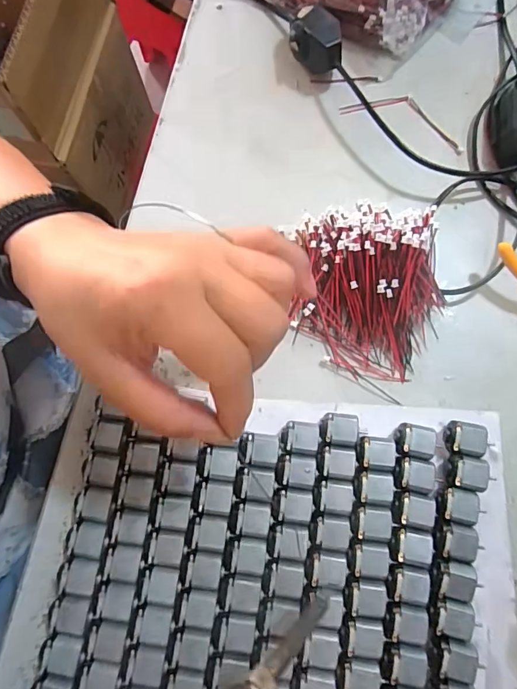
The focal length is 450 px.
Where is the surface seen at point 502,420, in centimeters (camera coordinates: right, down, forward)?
(15.8, 4.8, 29.2)

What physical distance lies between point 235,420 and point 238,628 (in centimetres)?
14.2

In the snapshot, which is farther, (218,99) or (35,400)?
(35,400)

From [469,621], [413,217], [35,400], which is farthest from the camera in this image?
[35,400]

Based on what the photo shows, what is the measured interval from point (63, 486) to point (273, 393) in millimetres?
144

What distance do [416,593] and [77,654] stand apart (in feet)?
0.628

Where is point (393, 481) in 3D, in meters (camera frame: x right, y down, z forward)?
(0.081, 0.081, 0.273)

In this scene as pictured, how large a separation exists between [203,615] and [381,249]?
239 millimetres

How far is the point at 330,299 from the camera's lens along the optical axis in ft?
0.997

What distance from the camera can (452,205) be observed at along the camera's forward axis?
0.322 m

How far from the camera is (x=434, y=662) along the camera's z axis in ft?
0.834

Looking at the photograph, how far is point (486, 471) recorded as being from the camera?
0.892 ft

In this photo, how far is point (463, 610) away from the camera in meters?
0.256

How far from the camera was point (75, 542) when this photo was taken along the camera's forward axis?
269mm

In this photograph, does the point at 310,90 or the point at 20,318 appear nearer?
the point at 310,90

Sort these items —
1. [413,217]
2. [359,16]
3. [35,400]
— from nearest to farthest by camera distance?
1. [413,217]
2. [359,16]
3. [35,400]

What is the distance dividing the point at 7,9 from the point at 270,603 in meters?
0.722

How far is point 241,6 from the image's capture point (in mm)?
367

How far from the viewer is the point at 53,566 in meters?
0.282

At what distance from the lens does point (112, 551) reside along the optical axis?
0.878 ft

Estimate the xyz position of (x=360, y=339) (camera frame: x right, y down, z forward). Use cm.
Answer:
(6.9, -0.5, 30.1)

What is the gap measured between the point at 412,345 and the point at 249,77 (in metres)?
0.249

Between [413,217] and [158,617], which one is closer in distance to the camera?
[158,617]
